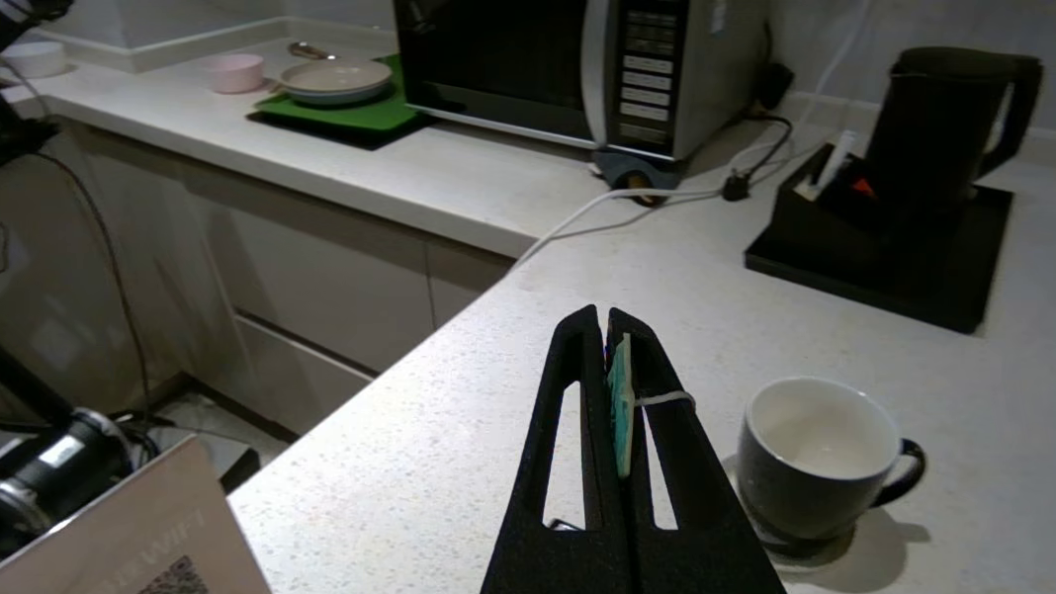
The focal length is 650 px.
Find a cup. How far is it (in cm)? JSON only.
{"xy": [821, 453], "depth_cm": 43.5}
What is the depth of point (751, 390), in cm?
56.7
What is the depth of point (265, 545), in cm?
43.8
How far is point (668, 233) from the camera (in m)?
0.784
